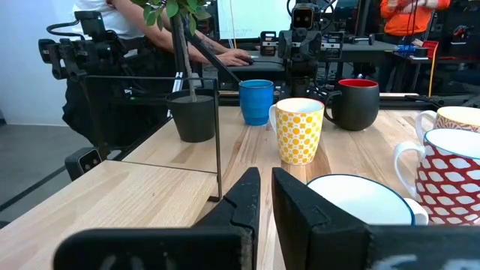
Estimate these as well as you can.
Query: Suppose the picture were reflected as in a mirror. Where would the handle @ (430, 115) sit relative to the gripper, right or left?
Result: left
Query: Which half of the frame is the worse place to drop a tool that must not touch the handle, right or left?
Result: right
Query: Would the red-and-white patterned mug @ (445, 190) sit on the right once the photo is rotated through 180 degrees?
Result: no
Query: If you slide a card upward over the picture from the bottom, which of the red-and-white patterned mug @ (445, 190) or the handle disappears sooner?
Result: the red-and-white patterned mug
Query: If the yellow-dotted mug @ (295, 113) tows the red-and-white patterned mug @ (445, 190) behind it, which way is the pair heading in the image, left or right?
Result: left
